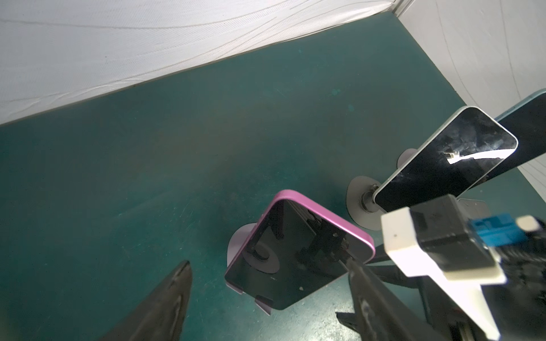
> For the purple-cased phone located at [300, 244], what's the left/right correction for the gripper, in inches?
0.8 in to the right
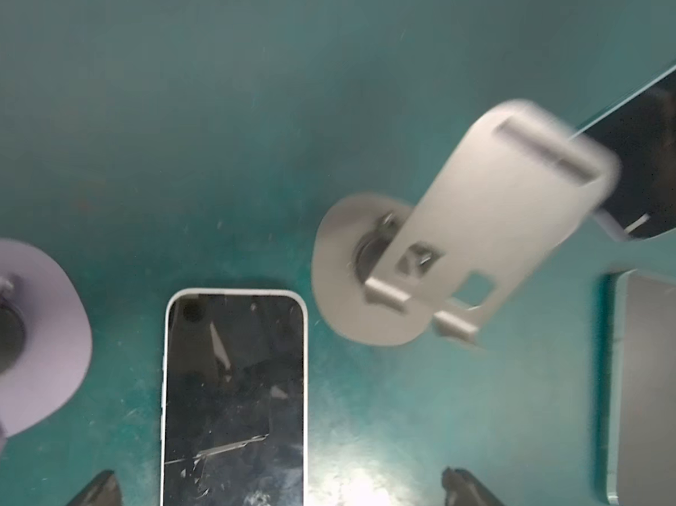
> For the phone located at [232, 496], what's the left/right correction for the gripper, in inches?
1.0 in to the left
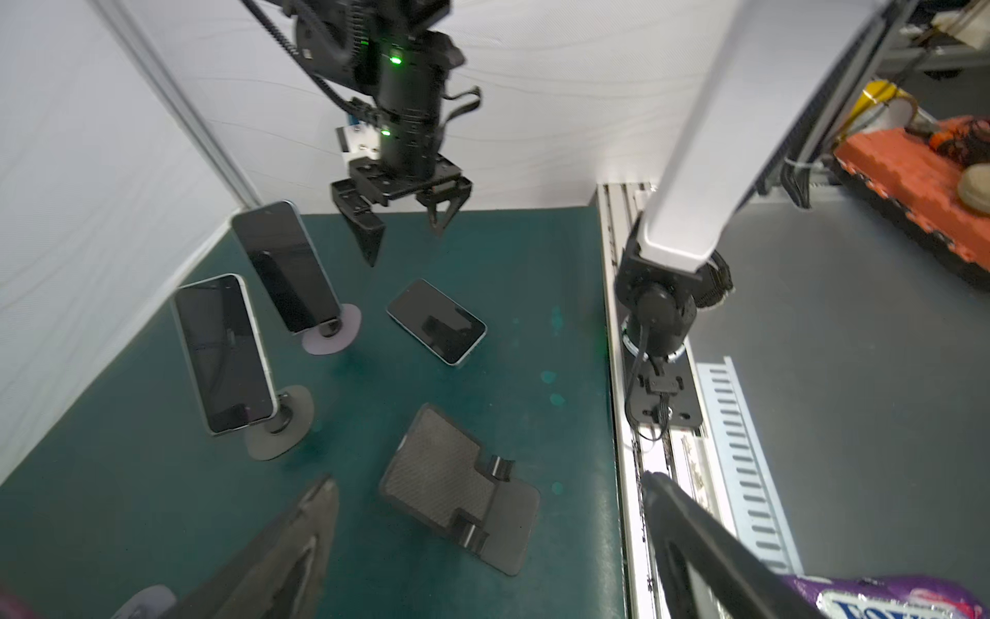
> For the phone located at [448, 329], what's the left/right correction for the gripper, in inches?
2.2 in to the left
